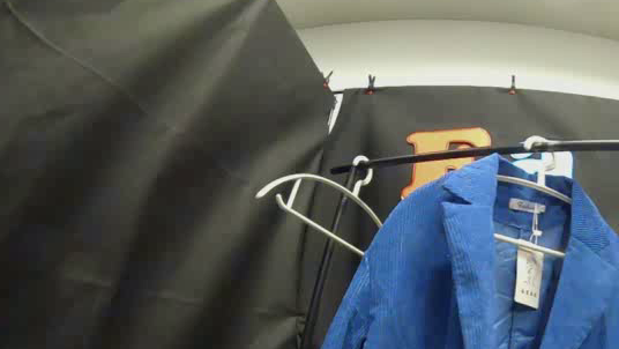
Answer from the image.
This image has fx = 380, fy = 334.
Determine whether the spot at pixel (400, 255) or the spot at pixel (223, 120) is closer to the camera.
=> spot at pixel (400, 255)
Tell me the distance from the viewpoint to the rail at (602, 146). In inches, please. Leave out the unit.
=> 15.9
